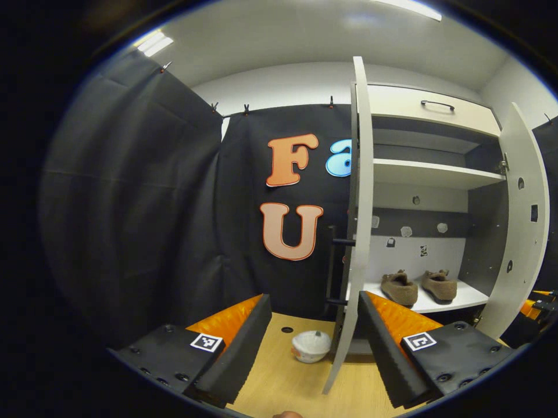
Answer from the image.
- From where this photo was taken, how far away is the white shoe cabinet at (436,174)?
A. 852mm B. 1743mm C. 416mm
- C
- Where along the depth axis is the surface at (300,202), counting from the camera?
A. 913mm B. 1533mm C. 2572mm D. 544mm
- A
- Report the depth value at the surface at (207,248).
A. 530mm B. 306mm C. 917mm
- C
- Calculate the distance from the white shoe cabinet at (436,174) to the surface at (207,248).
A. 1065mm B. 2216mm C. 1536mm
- A
